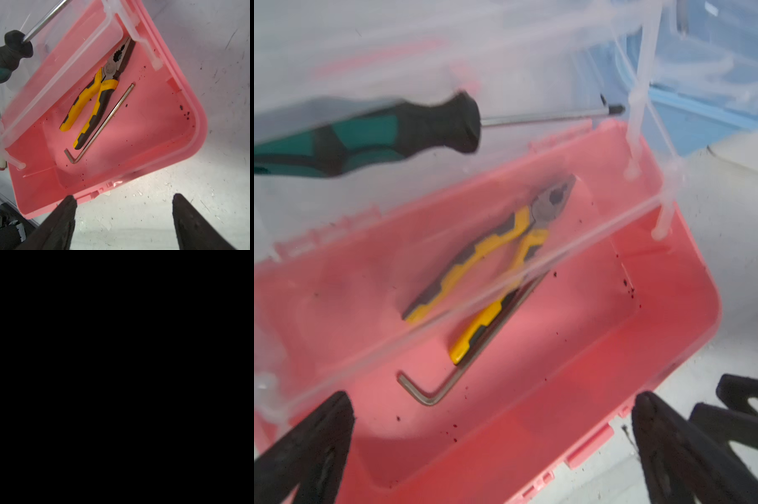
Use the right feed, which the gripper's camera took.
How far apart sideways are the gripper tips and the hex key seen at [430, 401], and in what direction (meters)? Left: 0.05 meters
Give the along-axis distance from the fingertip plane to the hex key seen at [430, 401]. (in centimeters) 7 centimeters
